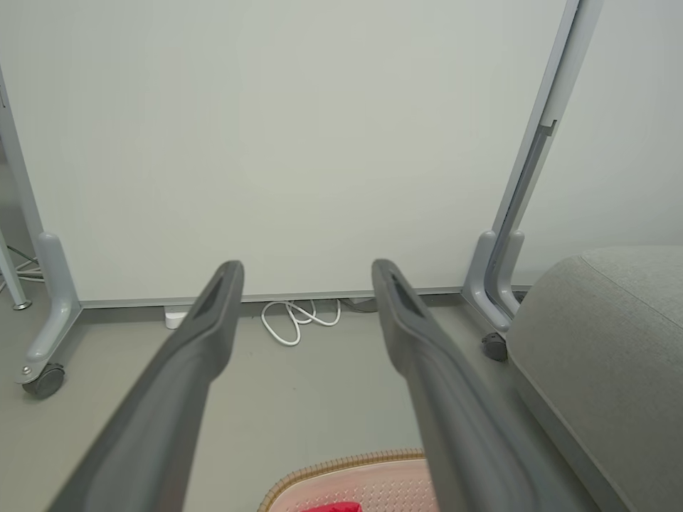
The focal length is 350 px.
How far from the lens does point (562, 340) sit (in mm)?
548

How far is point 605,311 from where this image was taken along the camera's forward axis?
19.37 inches

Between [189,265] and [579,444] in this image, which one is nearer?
[579,444]

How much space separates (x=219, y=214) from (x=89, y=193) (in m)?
0.237

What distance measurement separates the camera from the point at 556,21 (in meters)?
0.630

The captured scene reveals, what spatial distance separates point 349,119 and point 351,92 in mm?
46

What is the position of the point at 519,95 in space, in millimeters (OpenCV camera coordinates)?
(352, -318, 687)

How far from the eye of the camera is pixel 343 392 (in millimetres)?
685

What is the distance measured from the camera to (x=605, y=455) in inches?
18.49

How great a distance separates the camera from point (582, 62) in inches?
26.66

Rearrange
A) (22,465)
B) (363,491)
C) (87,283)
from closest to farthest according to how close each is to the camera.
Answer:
(363,491) → (22,465) → (87,283)

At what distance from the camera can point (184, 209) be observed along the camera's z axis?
0.652 metres

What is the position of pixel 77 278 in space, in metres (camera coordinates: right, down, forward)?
(-0.547, 0.047, 0.675)

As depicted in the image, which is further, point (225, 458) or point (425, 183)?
point (425, 183)

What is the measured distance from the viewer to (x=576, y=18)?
64.2 centimetres

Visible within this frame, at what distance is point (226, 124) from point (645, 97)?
0.876 m

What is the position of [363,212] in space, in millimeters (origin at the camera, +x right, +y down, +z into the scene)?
(48, -93, 745)

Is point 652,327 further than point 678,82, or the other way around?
point 678,82

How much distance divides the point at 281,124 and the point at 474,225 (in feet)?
1.636

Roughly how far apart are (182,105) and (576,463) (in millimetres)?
845

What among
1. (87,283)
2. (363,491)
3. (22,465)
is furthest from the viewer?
(87,283)

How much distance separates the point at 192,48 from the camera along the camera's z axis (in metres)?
0.523

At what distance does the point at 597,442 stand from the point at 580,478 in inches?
3.60
